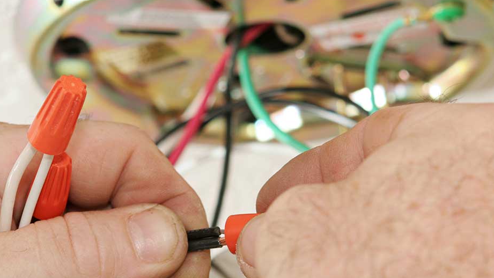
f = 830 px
Ranking point (x=153, y=63) and the orange wire nut near (x=58, y=116) by depth, the farther comes out as point (x=153, y=63).
In camera coordinates, point (x=168, y=178) has a depth of 0.28 metres.
The distance from the camera to point (x=317, y=29) is 0.33 metres.
The 3D distance between the orange wire nut near (x=58, y=116) and point (x=153, y=63) comes to 0.12 metres.
From the look of it, point (x=132, y=167) is 0.28 metres from the camera.
